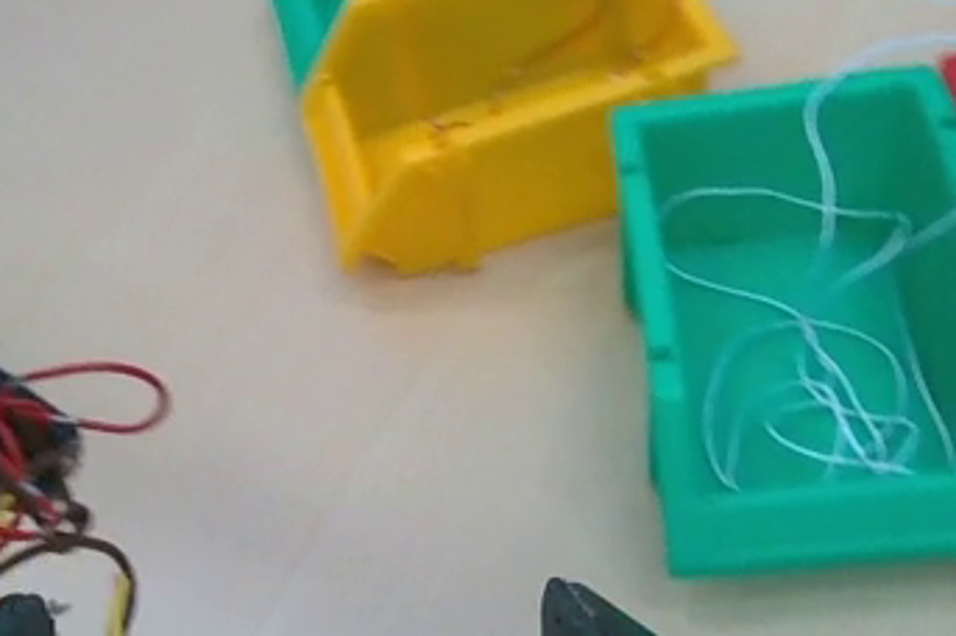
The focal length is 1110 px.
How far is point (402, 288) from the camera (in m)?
0.514
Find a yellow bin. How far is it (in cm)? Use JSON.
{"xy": [466, 85], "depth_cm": 55.2}
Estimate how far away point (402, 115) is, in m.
0.561
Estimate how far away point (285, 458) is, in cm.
47.9
